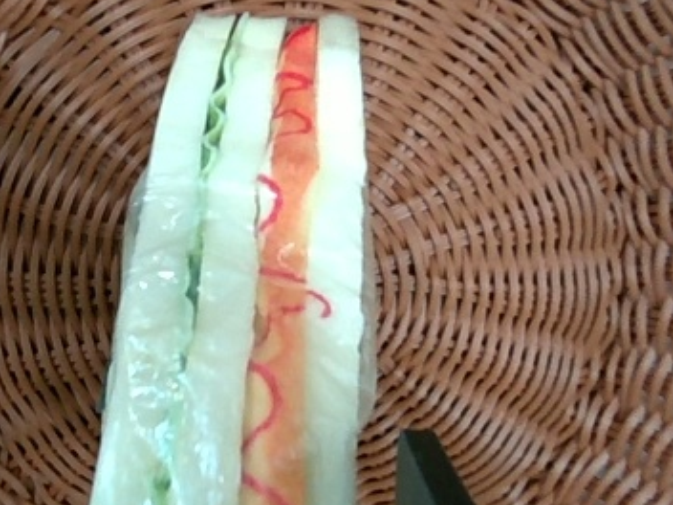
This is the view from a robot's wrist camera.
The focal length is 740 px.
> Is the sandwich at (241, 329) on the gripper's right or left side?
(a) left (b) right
(b)
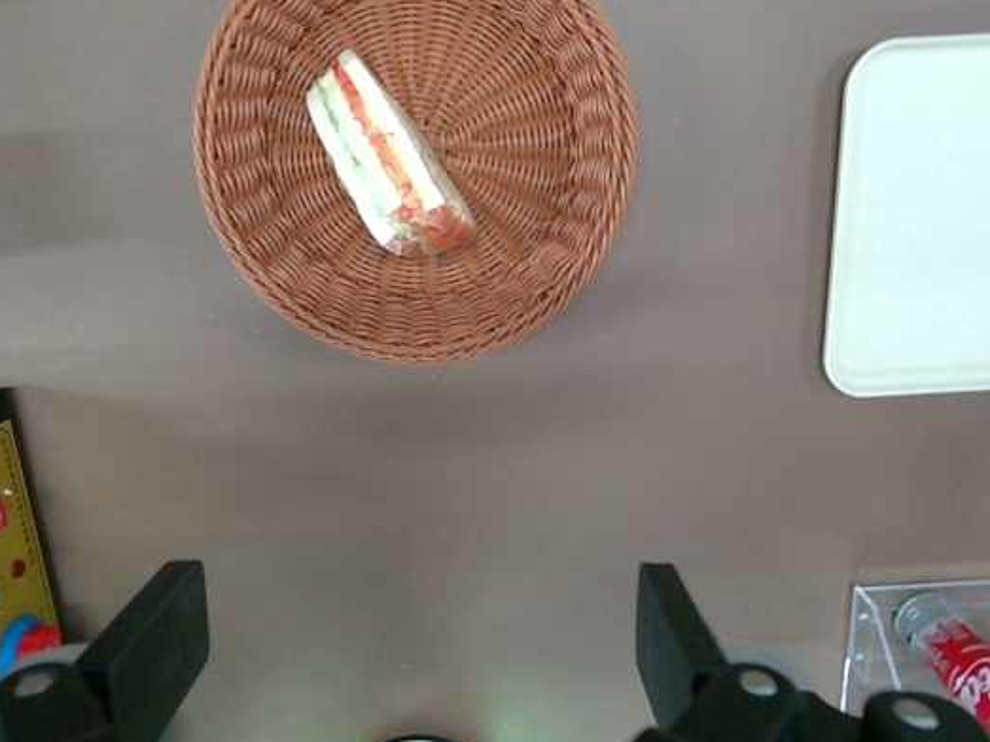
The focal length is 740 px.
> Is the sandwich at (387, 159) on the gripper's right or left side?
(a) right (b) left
(b)
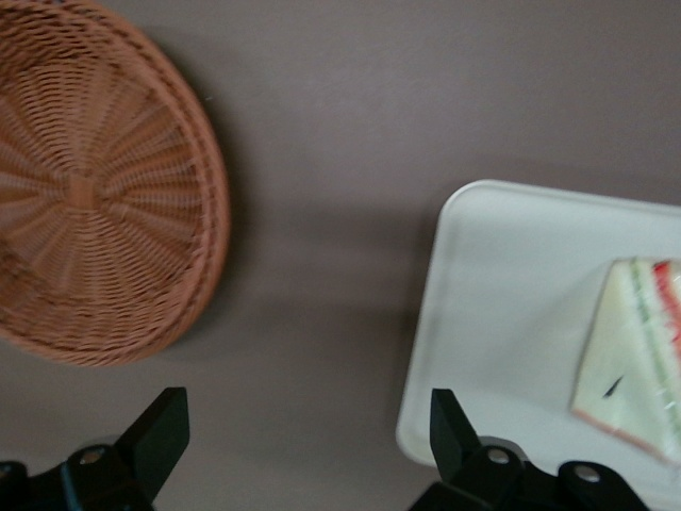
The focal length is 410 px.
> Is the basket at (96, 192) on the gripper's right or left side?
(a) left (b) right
(a)
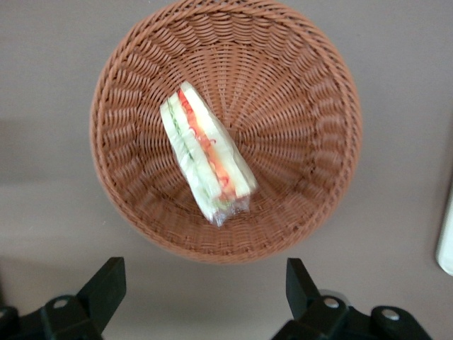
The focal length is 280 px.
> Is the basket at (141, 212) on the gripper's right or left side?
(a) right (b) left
(b)
